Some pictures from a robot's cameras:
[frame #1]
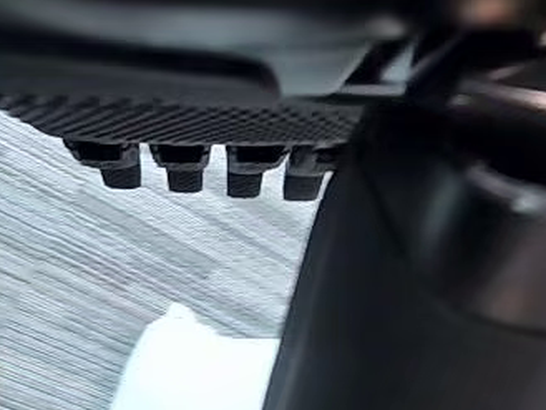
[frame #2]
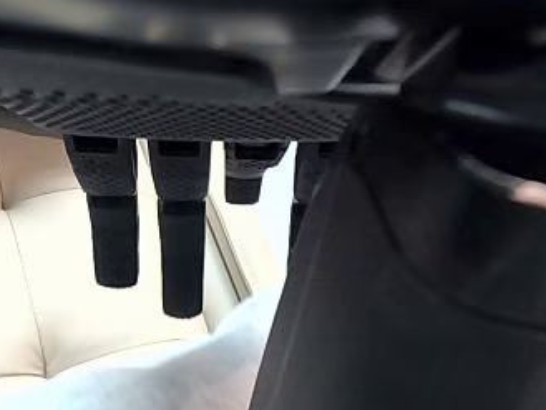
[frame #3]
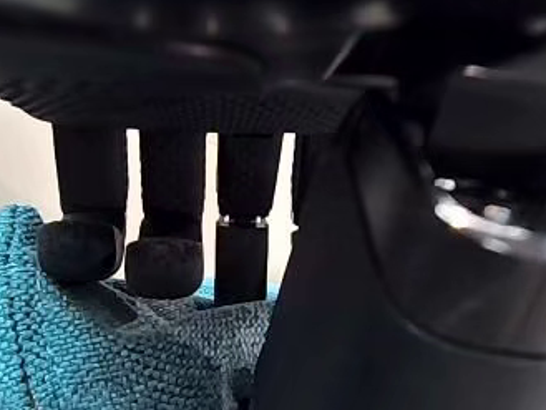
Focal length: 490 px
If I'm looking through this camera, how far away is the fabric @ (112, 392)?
Roughly 0.069 meters.
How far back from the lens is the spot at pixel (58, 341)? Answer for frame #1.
Somewhere near 0.557 meters.
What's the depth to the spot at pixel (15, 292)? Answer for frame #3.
Close to 0.074 meters.
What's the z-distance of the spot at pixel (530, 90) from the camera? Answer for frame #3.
It's about 0.052 meters away.
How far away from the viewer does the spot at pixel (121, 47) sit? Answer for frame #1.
Somewhere near 0.053 meters.
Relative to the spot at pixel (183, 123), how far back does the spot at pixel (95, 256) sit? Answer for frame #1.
It's 0.514 meters farther away.
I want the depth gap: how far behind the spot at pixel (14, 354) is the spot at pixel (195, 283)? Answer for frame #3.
Approximately 0.050 meters.
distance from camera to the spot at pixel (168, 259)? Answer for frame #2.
0.167 meters.
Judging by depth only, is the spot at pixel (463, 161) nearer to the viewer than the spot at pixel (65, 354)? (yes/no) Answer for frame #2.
Yes
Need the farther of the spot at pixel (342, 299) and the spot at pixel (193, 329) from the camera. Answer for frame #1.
The spot at pixel (193, 329) lies farther out.
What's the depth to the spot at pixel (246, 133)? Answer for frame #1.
Somewhere near 0.083 meters.
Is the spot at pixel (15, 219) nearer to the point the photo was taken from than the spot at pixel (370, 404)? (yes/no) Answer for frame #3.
No
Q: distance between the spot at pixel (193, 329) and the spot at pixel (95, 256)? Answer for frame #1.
Close to 0.172 meters.
